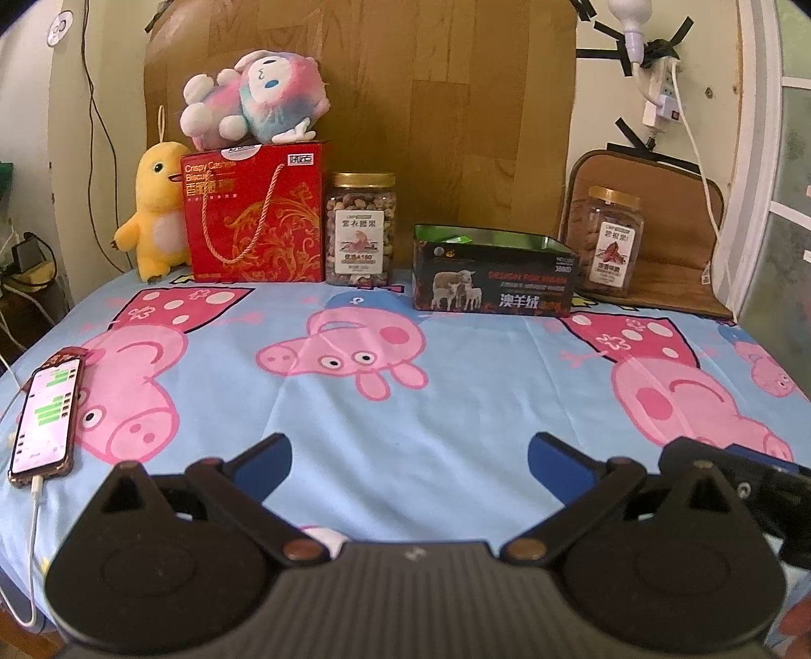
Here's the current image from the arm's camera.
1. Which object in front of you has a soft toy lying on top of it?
The red gift box
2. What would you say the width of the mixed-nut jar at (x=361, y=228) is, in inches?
3.5 inches
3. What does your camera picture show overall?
Your black gripper is in front of a table covered with a blue cartoon-pig cloth, with plush toys, a red gift box, two jars and an open dark box lined up at the back and a charging phone on the left.
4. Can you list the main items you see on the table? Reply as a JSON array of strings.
["yellow plush toy", "pink and blue plush toy", "red gift box", "jar of nuts", "open dark box", "second jar with a gold lid", "smartphone"]
